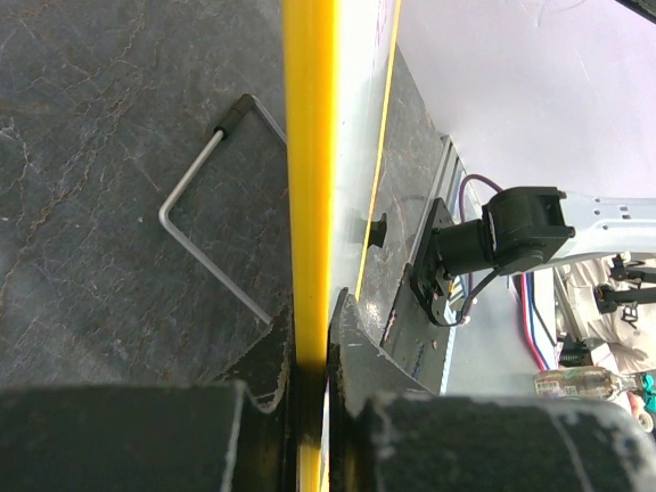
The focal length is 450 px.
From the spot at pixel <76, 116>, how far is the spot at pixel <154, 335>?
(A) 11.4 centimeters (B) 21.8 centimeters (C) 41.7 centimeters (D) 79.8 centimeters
(A) 11.4 centimeters
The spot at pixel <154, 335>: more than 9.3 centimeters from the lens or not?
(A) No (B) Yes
(B) Yes
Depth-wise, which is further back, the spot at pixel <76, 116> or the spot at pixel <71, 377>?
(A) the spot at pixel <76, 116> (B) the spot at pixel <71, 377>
(A) the spot at pixel <76, 116>
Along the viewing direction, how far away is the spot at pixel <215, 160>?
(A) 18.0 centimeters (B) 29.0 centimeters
(B) 29.0 centimeters
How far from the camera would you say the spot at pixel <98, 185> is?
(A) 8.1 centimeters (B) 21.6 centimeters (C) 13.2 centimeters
(B) 21.6 centimeters
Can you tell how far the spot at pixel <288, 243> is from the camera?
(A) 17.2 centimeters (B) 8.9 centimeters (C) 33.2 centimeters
(C) 33.2 centimeters
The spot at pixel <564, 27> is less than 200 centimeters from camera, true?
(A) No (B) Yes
(B) Yes
